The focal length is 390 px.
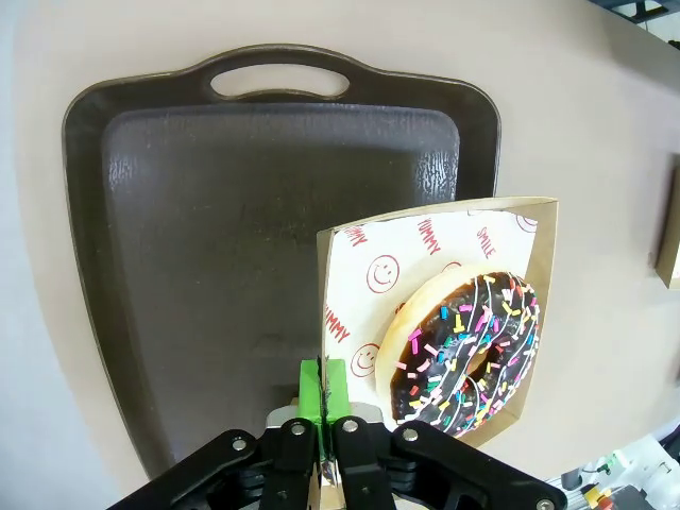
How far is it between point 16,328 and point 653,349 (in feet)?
2.460

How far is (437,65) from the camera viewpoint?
241mm

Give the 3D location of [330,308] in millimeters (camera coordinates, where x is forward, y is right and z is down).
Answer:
(142, -1, 17)

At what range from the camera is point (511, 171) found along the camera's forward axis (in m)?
0.276

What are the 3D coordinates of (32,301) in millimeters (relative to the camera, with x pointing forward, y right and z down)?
(256, -255, 33)

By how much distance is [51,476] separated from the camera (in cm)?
32.6

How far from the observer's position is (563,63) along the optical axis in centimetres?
24.9

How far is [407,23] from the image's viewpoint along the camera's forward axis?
0.748ft

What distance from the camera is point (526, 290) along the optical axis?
6.46 inches

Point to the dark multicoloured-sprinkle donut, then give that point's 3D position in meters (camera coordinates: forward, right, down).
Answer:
[468,352], at (0.156, 0.058, 0.039)

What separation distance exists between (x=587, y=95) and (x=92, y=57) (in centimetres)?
39.0

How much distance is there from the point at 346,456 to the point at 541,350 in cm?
33.2

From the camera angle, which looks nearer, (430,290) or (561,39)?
(430,290)

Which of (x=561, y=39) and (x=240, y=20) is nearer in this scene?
(x=240, y=20)

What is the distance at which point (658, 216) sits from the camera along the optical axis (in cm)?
31.6

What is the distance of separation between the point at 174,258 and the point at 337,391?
0.599 ft

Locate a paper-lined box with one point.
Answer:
(351, 308)

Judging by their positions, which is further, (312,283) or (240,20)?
(312,283)

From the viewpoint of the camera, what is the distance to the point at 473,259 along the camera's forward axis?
16.1 cm
